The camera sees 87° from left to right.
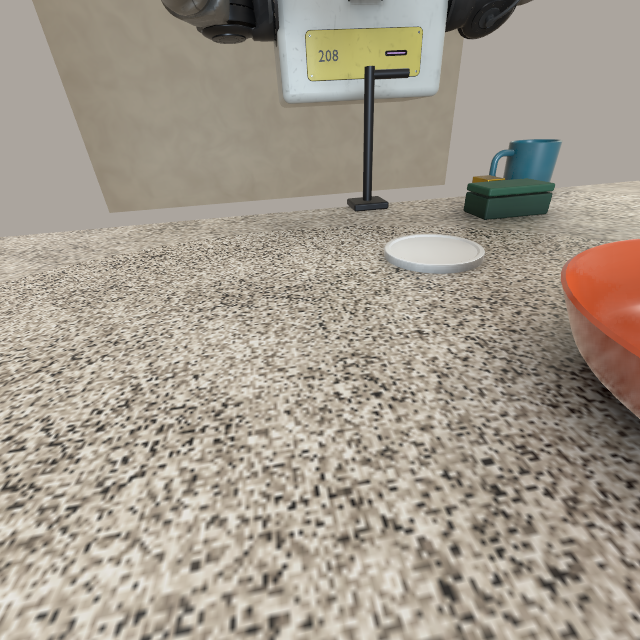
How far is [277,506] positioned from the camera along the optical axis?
0.442ft

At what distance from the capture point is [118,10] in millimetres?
4246

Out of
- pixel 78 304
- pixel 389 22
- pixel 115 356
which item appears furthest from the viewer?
pixel 389 22

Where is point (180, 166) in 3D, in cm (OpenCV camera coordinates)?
(-218.2, -240.1, 521.1)

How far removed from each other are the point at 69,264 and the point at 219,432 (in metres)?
0.370

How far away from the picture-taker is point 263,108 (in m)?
5.003

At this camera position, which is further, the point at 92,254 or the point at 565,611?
the point at 92,254

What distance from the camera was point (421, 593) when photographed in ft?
0.353

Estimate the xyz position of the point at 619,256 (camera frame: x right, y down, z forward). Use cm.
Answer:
(19.4, -4.1, 21.6)

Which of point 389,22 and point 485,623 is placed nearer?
point 485,623

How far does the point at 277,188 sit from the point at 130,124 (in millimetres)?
2267

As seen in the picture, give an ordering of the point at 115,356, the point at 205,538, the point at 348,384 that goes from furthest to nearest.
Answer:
1. the point at 115,356
2. the point at 348,384
3. the point at 205,538

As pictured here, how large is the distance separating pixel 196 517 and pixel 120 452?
0.189 ft

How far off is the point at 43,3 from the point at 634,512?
6649 mm

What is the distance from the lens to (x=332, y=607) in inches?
4.17

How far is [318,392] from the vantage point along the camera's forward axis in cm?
19.1

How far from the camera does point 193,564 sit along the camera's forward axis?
0.118 metres

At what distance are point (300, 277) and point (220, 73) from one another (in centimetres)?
574.8

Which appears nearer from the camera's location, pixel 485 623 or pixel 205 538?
pixel 485 623

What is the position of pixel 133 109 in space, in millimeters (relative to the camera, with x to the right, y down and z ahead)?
(-2669, -3012, 4768)

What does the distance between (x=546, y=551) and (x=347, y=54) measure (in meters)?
0.722

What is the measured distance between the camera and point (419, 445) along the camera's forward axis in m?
0.156

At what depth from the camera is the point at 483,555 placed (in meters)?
0.116
